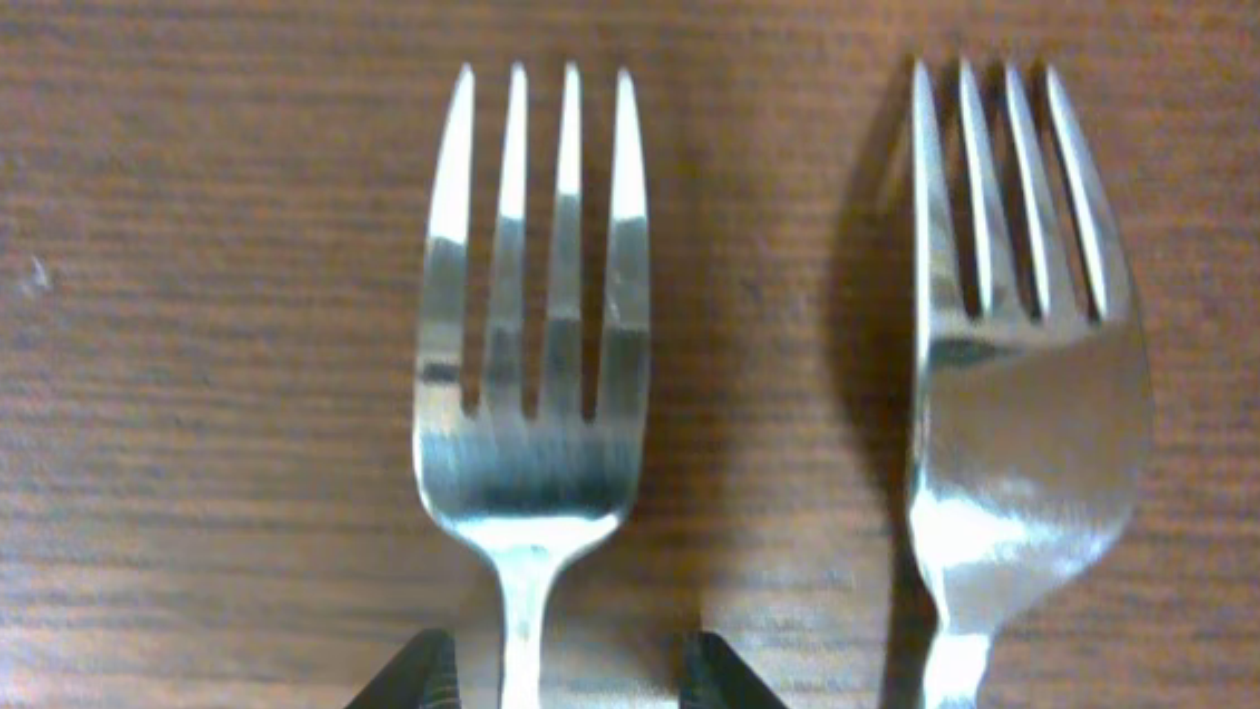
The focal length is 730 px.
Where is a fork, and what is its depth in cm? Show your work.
Position in the image: (1029, 447)
Opposite edges: (913, 432), (1149, 435)
Apparent size = √((1149 − 913)² + (435 − 432)²) = 236 px
Physical size ≈ 2.6 cm
Distance = focal length × physical size ÷ apparent size = 730 × 2.6 ÷ 236 = 8.0 cm
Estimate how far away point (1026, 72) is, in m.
0.09
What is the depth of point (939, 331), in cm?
7.9
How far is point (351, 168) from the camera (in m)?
0.09
